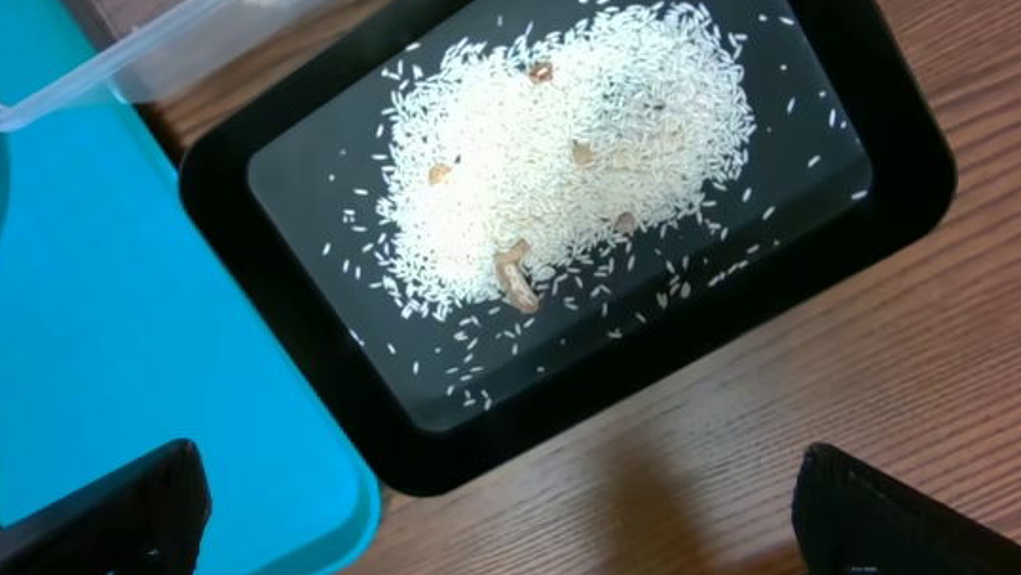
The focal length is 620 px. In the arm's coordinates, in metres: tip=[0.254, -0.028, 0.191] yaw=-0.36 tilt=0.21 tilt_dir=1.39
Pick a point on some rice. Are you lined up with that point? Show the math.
Rice: at (560, 147)
Going straight down, the gripper lands at: (516, 229)
Error right in the image ~ 0.020 m
Error up in the image ~ 0.038 m
Image right, in the arm's axes = (cos(yaw), sin(yaw)) = (cos(-0.36), sin(-0.36)) = (0.936, -0.352)
Image up, in the arm's axes = (-sin(yaw), cos(yaw)) = (0.352, 0.936)
Move = error right * image right + error up * image up = 0.020 * (0.936, -0.352) + 0.038 * (0.352, 0.936) = (0.032, 0.029) m
Target = tip + move = (0.254, -0.028) + (0.032, 0.029) = (0.286, 0.001) m
Length of the move = sqrt(0.032**2 + 0.029**2) = 0.043 m
Lined up (within 0.02 m)? 0.043 >= 0.02, so no
